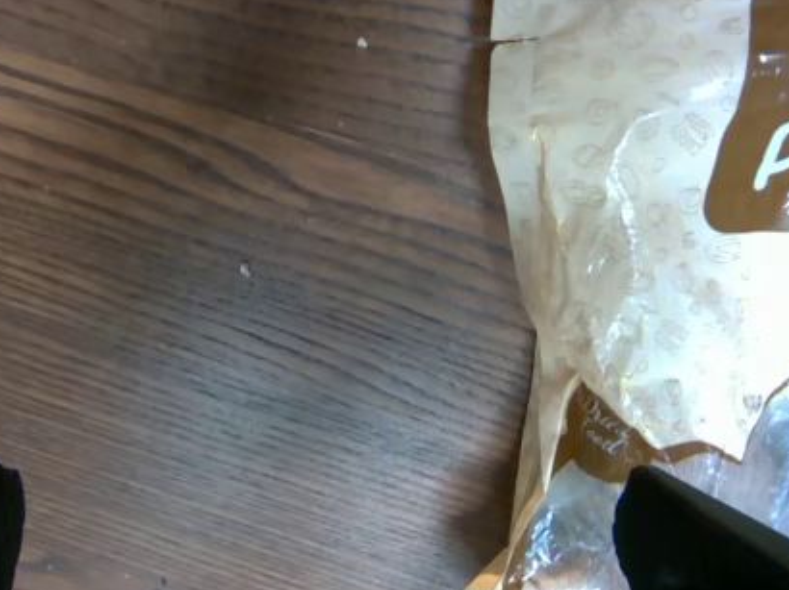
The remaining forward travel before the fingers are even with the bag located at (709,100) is 44mm.
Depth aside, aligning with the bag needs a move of 73mm to the right and 51mm up.
